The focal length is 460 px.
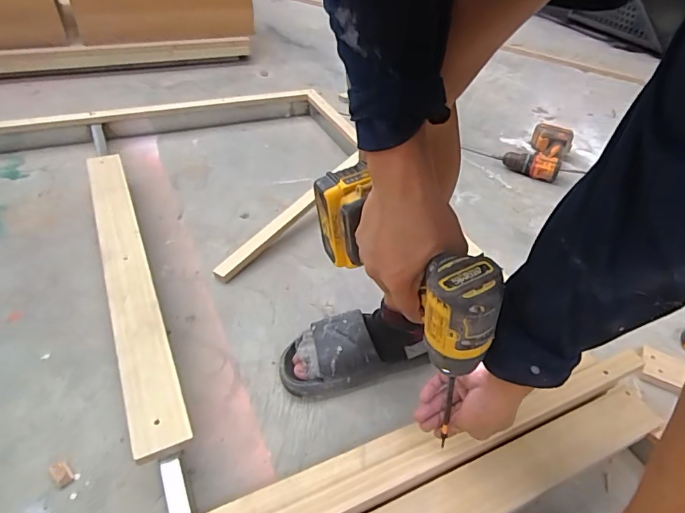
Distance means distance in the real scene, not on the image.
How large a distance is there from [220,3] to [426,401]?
148.3 cm

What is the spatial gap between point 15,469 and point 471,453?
0.59 metres

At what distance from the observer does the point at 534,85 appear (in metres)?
1.73

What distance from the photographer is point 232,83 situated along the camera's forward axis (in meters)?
1.58

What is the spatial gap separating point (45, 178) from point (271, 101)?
625mm

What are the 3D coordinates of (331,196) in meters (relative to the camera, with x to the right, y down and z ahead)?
(-0.010, -0.062, 0.485)

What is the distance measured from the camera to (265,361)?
2.469 ft

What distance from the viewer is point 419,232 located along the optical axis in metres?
0.38

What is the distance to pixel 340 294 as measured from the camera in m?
0.87

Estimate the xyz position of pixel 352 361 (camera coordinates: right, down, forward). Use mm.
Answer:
(17, 161, 690)

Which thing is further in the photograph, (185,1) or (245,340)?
(185,1)

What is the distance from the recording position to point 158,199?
1.04m

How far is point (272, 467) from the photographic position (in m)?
0.62

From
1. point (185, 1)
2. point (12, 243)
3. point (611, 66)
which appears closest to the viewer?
point (12, 243)

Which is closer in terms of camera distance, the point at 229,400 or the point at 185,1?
the point at 229,400

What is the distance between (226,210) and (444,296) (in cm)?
79.2

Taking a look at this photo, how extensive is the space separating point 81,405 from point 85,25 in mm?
1267

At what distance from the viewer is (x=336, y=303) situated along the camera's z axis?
0.86 metres

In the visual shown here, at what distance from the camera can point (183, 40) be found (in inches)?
58.06

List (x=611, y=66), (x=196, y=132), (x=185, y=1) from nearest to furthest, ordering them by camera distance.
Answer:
1. (x=196, y=132)
2. (x=185, y=1)
3. (x=611, y=66)

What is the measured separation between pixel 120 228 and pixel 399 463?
25.49 inches

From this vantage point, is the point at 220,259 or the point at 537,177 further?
the point at 537,177

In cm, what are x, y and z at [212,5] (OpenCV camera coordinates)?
(-40.5, -78.7, 153.2)
